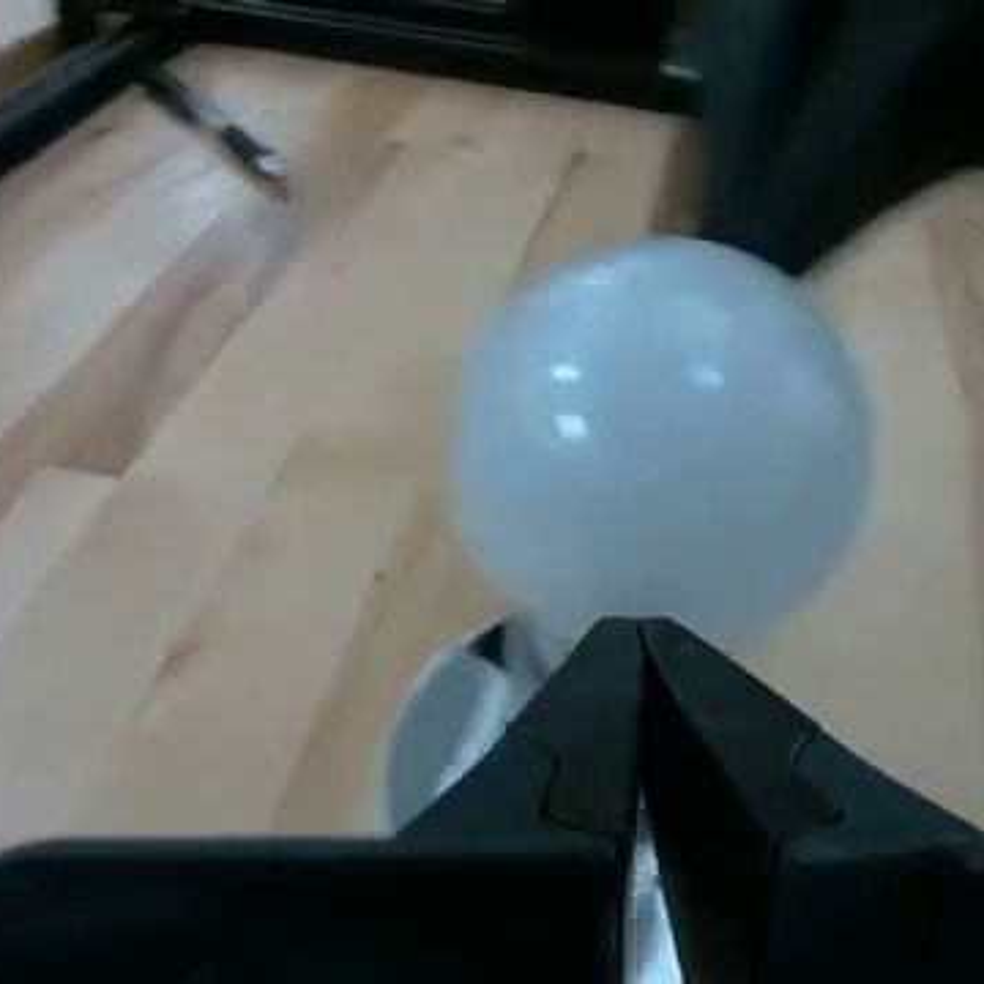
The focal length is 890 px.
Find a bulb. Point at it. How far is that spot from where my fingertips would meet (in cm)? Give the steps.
Where the fingertips would meet: pixel (639, 655), depth ≈ 11.0 cm
Bulb: pixel (662, 446), depth ≈ 11.5 cm
Forward = object depth - fingertip depth = 11.5 - 11.0 = 0.5 cm
Right of the fingertips ≈ 0.4 cm
Down from the fingertips ≈ -2.6 cm
Distance = √(forward² + right² + down²) = √(0.5² + 0.4² + (-2.6)²) = 2.7 cm
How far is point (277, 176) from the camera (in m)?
0.407
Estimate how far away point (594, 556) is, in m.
0.121
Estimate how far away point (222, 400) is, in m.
0.307
